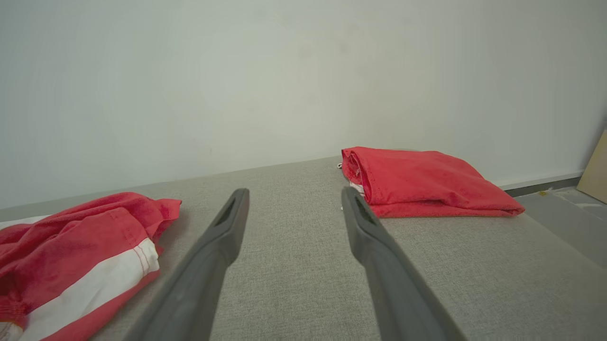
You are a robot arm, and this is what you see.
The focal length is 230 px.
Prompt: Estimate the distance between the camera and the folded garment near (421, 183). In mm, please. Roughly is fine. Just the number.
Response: 299

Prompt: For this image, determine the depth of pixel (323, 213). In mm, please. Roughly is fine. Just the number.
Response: 306

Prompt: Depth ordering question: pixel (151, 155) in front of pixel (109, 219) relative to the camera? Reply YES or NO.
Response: NO.

